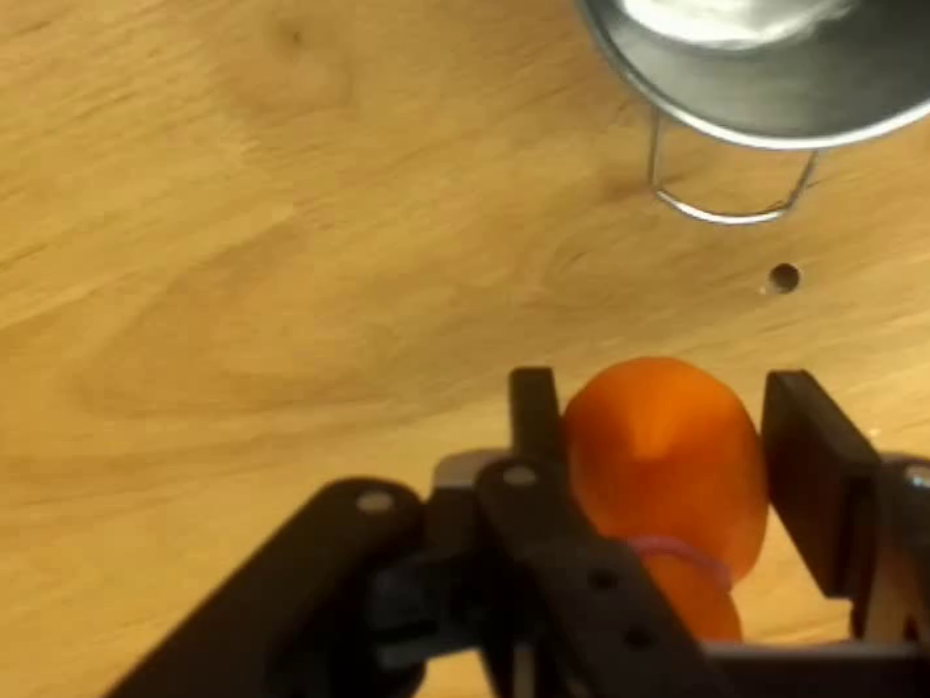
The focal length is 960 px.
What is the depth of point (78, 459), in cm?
31.3
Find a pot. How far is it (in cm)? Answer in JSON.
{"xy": [829, 108], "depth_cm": 19.5}
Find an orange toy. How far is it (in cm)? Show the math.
Location: (669, 465)
Endpoints: (590, 379), (756, 560)
Size in pixels = sqrt((756 - 590)**2 + (560 - 379)**2) = 246 px
Real size ~ 3.9 cm
Distance = focal length * real size / size in pixels = 960 * 3.9 / 246 = 15.2 cm
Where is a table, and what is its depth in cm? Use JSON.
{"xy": [34, 183], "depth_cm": 26.5}
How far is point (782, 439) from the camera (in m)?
0.160
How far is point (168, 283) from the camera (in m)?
0.280
